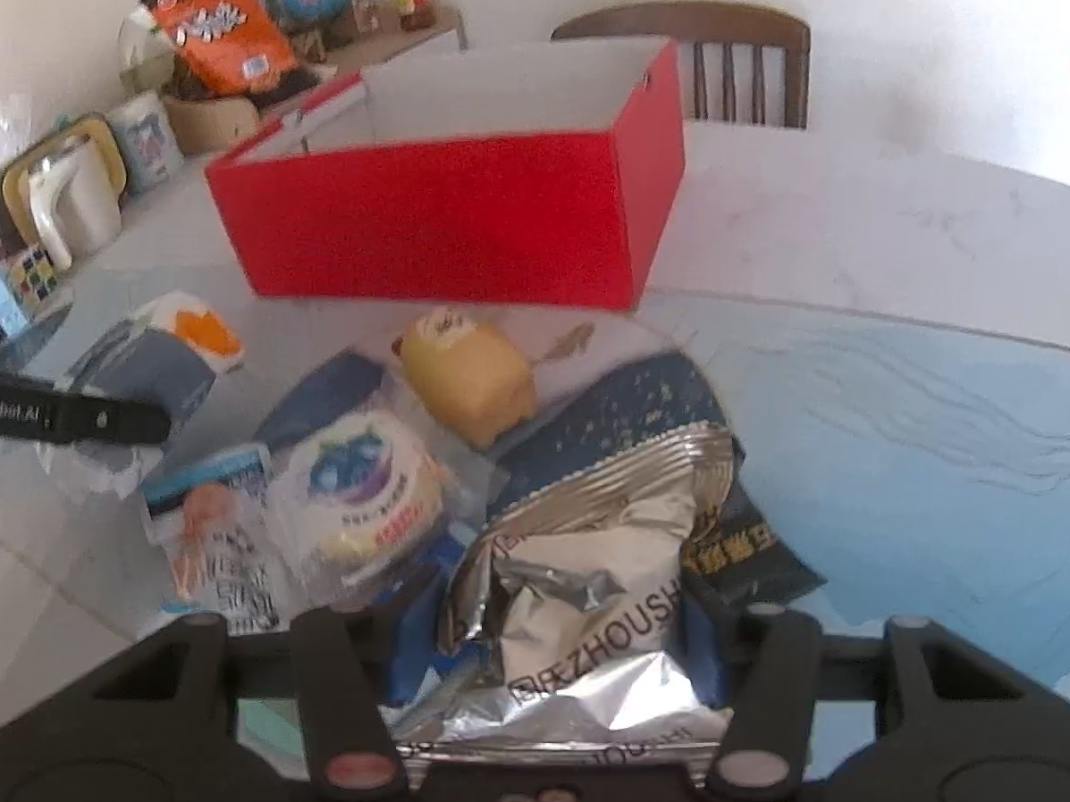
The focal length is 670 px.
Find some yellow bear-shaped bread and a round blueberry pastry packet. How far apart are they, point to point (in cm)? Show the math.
Yellow bear-shaped bread: pixel (468, 377), depth: about 28.2 cm
Round blueberry pastry packet: pixel (361, 493), depth: about 23.9 cm
Offset across the image: about 5.7 cm
Depth offset = 28.2 - 23.9 = 4.3 cm
Total distance = sqrt(offset across the image^2 + depth offset^2) = sqrt(5.7^2 + 4.3^2) = 7.1 cm
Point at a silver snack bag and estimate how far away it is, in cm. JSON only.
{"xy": [585, 582], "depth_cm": 12.7}
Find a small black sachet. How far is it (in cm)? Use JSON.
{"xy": [745, 547], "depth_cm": 21.2}
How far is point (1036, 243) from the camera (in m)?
0.375
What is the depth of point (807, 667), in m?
0.076
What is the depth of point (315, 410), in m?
0.342
